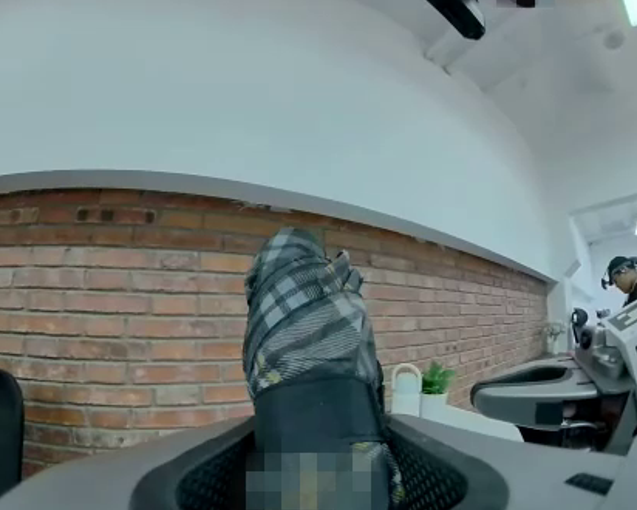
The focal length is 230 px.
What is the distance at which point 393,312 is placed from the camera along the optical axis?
0.860 m

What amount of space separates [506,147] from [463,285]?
4.617ft

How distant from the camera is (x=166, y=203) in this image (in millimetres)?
627

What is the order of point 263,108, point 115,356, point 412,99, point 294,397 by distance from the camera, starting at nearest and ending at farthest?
point 294,397
point 115,356
point 263,108
point 412,99

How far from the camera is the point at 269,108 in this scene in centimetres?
67.0

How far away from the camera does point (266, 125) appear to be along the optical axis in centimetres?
65.1

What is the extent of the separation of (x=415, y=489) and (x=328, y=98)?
97.5 cm

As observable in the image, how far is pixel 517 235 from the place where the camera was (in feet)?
4.214

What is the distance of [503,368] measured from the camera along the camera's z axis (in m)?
1.178

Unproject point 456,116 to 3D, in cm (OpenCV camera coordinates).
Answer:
(81.4, -86.8, 124.1)

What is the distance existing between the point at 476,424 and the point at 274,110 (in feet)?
3.947

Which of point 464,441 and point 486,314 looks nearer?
point 464,441

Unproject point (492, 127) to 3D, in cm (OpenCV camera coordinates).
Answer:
(134.4, -107.2, 155.0)

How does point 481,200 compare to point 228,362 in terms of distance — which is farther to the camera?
point 481,200

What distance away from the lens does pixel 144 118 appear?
51.2cm

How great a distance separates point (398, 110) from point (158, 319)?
1.182 m

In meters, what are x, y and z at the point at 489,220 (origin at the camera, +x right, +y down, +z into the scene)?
(0.908, -0.221, 1.109)

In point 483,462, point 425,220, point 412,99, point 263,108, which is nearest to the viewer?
point 483,462

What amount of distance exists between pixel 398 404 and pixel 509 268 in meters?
1.490

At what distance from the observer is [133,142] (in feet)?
1.603

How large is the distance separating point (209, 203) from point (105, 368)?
0.554 m

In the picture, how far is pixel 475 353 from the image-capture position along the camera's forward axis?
3.476 ft

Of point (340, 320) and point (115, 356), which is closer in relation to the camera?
point (340, 320)
